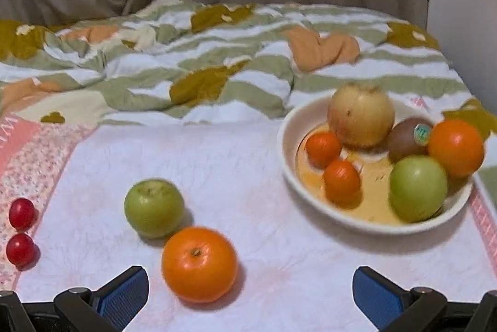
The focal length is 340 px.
Query: Which way, leftward or rightward in the camera's view, must the green apple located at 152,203 be slid to knock into the kiwi?
Result: rightward
Query: A tight bounding box around the orange located at 198,258 must grow to also include the kiwi. Which side edge has to be pushed outward, the left or right one?
Result: right
Query: If paint floods the photo upward from the bottom, does the green apple stay clear of it longer than the kiwi?
Result: no
Query: In standard image coordinates, where y grows downward, which of the orange located at 198,258 or the kiwi has the smaller y value?
Result: the kiwi
